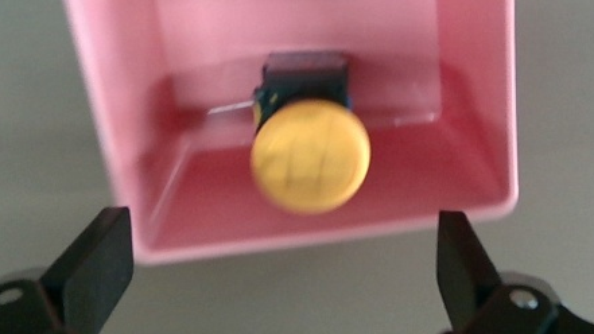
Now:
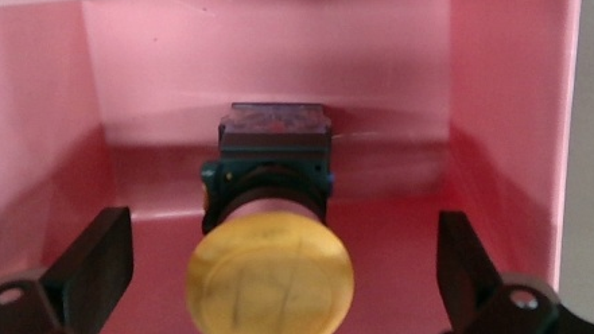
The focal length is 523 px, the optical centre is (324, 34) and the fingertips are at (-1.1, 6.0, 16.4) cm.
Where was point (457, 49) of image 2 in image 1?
[439, 1]
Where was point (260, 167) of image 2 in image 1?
[296, 89]
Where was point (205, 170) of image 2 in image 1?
[257, 92]
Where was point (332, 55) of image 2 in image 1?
[344, 12]
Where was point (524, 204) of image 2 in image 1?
[492, 115]
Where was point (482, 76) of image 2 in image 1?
[458, 19]
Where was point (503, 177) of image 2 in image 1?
[477, 95]
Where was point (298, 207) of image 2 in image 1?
[328, 102]
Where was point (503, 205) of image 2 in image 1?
[478, 118]
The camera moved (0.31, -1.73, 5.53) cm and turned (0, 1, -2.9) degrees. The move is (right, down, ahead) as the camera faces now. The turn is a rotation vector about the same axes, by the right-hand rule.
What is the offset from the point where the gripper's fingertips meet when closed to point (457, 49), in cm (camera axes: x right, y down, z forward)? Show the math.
In image 1: (439, 1)
Lens distortion: small
Corrected for the turn = (439, 1) rotated by (0, -1, 2.9) degrees = (431, 7)
Disparity in y = 7 - 49 = -42 px
Pixels from centre = 7 - 34 = -27 px
Depth = (focal length · move down - pixels from centre · move ahead) / disparity = (523 · (-1.73) - (-27) · 5.53) / (-42) = (-904.79 - (-149.31)) / (-42) = -755.48 / (-42) = 18.0 cm
Right of the camera = (x - centre x) · depth / focal length = (457 - 324) · 18.0 / 523 = 4.6 cm
Down from the camera = (y - centre y) · depth / focal length = (49 - 34) · 18.0 / 523 = 0.5 cm
Offset = (right, down, depth) - fingertips = (4.6, 0.5, 18.0) - (-1.1, 6.0, 16.4) = (5.7, -5.5, 1.6) cm
Between the fingers? no
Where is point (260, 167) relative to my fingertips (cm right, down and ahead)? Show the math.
In image 1: (296, 89)
Lens distortion: small
Corrected for the turn = (296, 89) rotated by (0, -1, 2.9) degrees = (284, 87)
Disparity in y = 87 - 167 = -80 px
Pixels from centre = 87 - 34 = 53 px
Depth = (focal length · move down - pixels from centre · move ahead) / disparity = (523 · (-1.73) - 53 · 5.53) / (-80) = (-904.79 - 293.09) / (-80) = -1197.88 / (-80) = 15.0 cm
Right of the camera = (x - centre x) · depth / focal length = (260 - 324) · 15.0 / 523 = -1.8 cm
Down from the camera = (y - centre y) · depth / focal length = (167 - 34) · 15.0 / 523 = 3.8 cm
Offset = (right, down, depth) - fingertips = (-1.8, 3.8, 15.0) - (-1.1, 6.0, 16.4) = (-0.7, -2.2, -1.4) cm
Between the fingers? no
